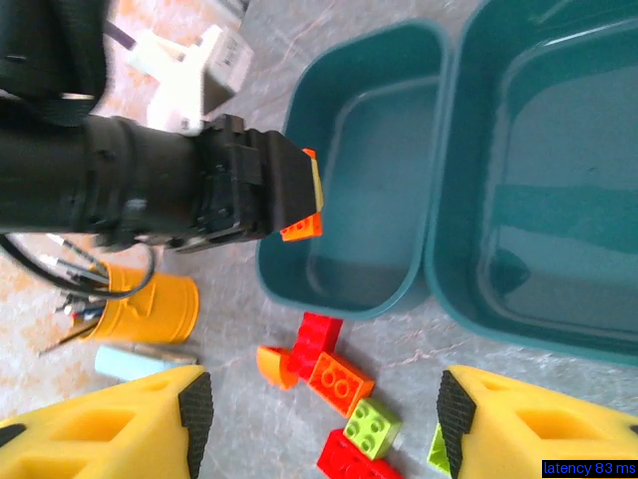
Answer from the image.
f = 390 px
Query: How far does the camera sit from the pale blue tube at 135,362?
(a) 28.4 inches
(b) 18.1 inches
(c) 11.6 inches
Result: b
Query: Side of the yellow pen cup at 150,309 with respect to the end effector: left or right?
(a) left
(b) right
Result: a
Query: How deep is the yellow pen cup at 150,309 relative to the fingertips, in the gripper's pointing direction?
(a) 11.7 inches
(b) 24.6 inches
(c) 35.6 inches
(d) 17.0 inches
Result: a
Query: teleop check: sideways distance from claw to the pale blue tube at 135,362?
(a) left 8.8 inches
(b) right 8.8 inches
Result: a
